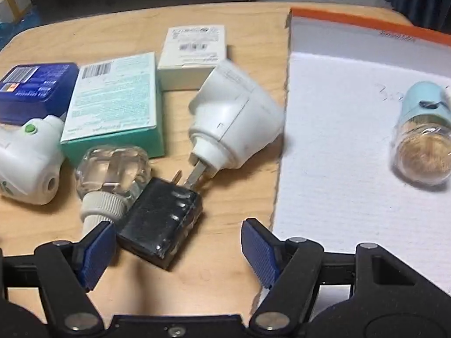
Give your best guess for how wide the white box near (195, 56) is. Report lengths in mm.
60 mm wide.

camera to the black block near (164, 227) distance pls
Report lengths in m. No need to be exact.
It's roughly 0.18 m from the lens.

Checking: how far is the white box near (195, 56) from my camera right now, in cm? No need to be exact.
The depth is 28 cm.

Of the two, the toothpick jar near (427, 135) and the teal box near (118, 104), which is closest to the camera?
The toothpick jar is closer.

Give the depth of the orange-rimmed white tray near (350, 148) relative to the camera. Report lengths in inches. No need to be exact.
Around 9 in.

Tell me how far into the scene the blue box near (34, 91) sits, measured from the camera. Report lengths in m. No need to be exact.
Around 0.27 m.

